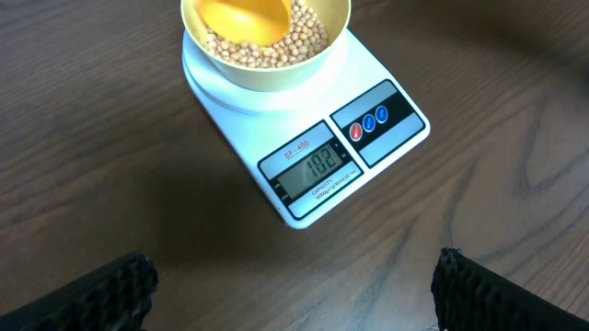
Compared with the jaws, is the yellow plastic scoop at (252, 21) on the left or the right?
left

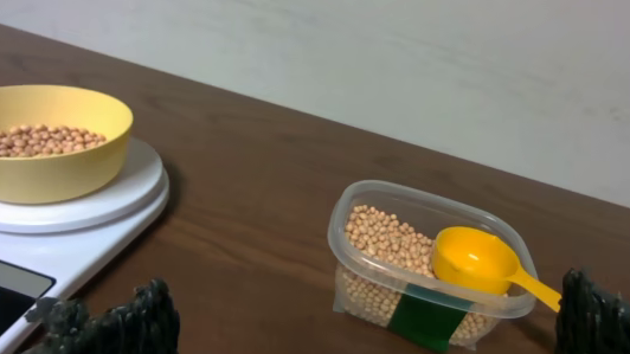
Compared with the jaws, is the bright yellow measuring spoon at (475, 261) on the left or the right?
right

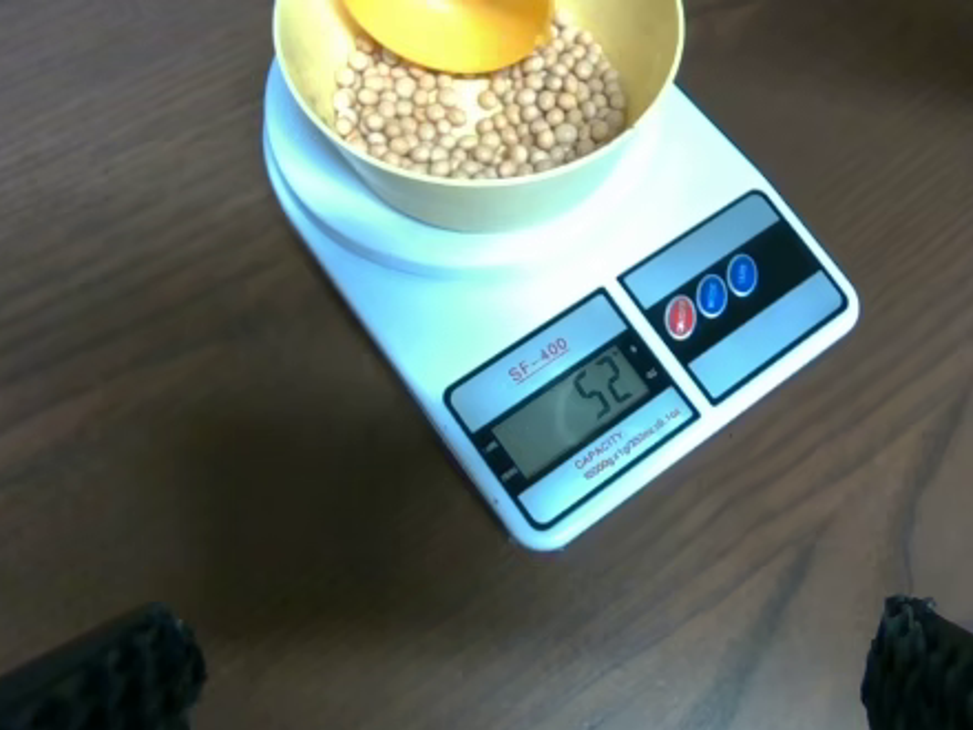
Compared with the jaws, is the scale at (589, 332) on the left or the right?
right

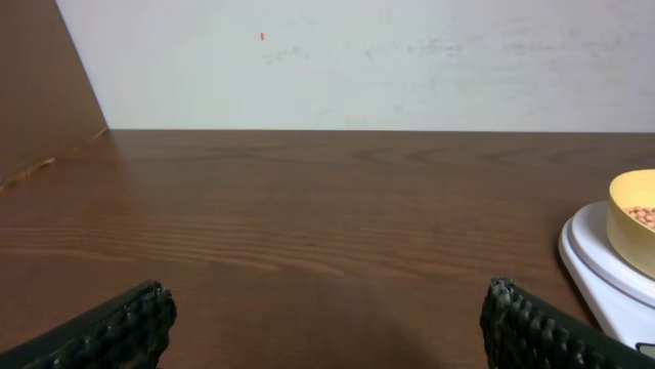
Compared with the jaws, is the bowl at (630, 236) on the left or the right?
right

